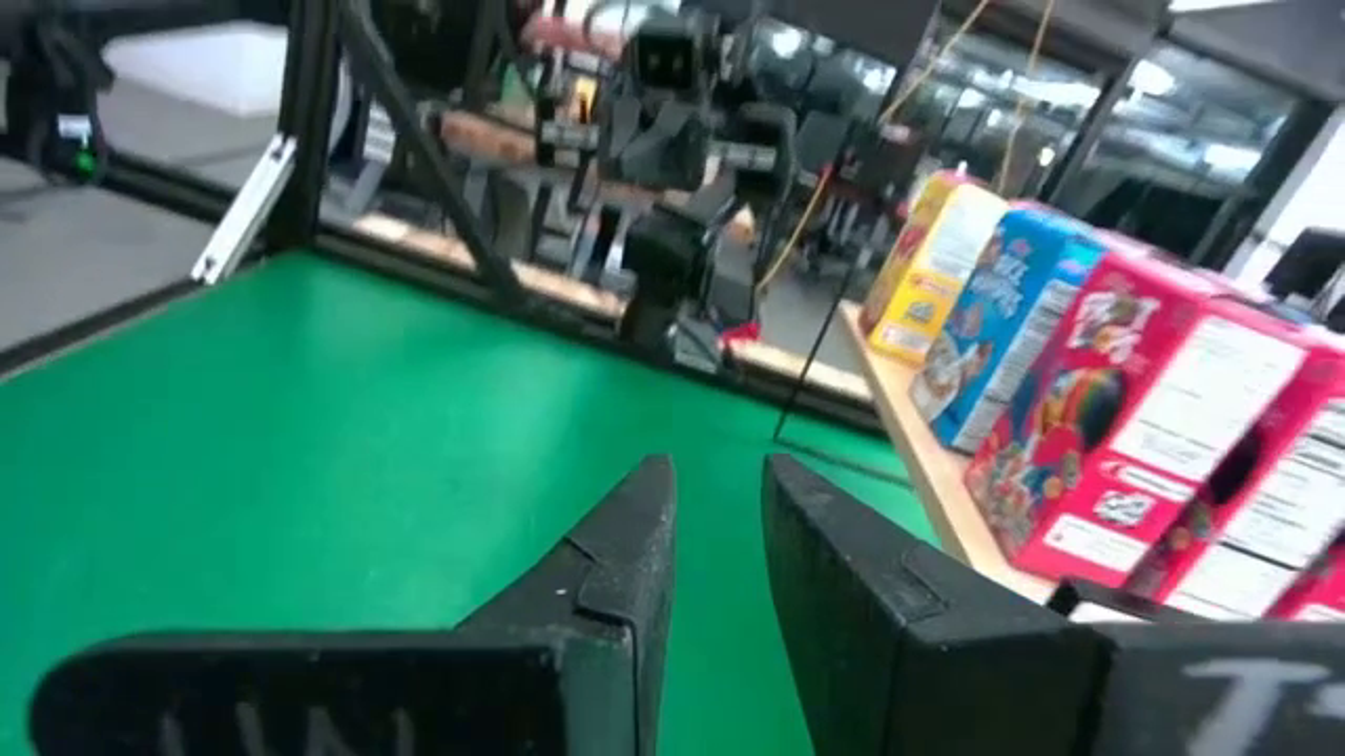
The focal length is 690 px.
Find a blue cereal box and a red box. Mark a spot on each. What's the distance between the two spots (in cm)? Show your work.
Blue cereal box: at (1043, 253), depth ≈ 33.6 cm
Red box: at (1165, 364), depth ≈ 23.3 cm
Difference in the image plane ≈ 5.9 cm
Depth difference = 33.6 - 23.3 = 10.3 cm
Total distance = √(difference in the image plane² + depth difference²) = √(5.9² + 10.3²) = 11.9 cm
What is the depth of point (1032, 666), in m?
0.04
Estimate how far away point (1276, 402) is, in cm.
24.2
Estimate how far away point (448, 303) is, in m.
0.68
